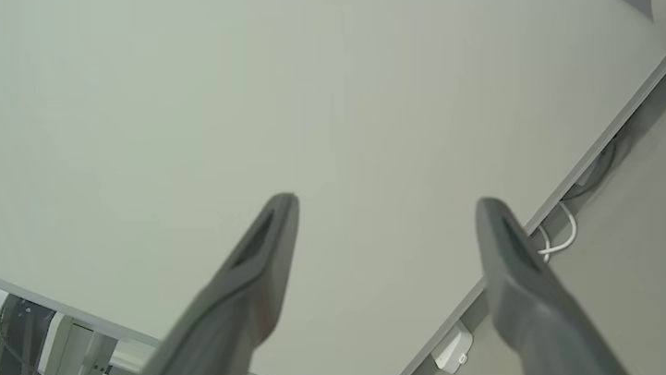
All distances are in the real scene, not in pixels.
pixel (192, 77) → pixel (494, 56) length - 44 centimetres.
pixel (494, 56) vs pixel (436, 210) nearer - Pixel (494, 56).
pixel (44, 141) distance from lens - 75 centimetres.
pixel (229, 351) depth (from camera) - 7 centimetres.
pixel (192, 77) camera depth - 68 centimetres.
